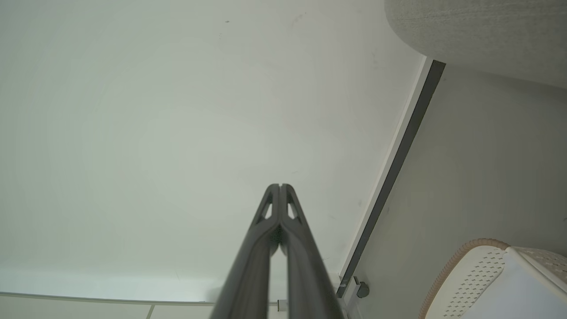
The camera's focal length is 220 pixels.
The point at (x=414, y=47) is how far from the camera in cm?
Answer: about 31.9 cm
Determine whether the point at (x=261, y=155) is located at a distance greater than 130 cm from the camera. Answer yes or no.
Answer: no
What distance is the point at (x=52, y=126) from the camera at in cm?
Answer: about 60.0 cm
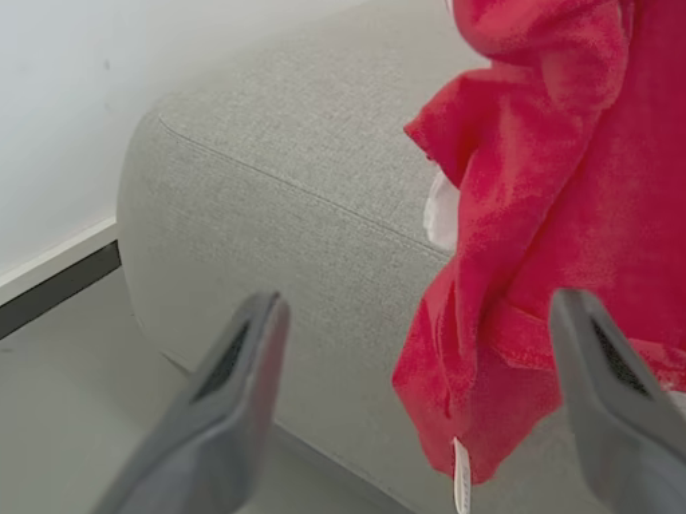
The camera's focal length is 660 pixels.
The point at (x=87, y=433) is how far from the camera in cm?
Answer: about 67.2 cm
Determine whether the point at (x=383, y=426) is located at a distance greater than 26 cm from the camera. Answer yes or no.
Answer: yes
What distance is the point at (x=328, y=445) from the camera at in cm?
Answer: about 52.0 cm
